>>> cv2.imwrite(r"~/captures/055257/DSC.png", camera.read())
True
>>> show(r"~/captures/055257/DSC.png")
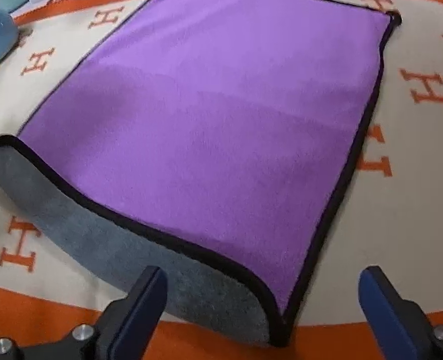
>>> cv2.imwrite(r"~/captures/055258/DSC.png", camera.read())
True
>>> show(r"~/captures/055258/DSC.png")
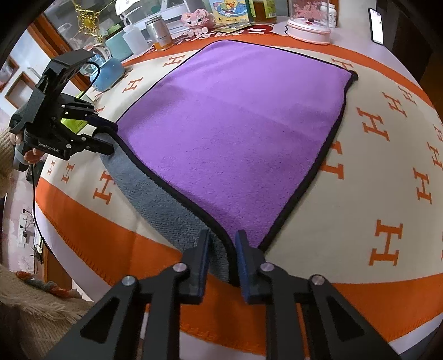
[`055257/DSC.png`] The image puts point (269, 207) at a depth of 7.6 inches.
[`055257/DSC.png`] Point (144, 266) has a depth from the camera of 6.7 inches.
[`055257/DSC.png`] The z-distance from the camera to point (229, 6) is 12.0 inches.
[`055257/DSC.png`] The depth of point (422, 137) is 8.0 inches.
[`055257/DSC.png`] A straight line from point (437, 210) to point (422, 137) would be 2.5 inches long.
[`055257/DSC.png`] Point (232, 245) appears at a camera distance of 7.2 inches.
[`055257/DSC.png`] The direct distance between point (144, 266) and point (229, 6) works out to 11.1 inches.
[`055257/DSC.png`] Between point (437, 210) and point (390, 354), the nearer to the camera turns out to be point (390, 354).
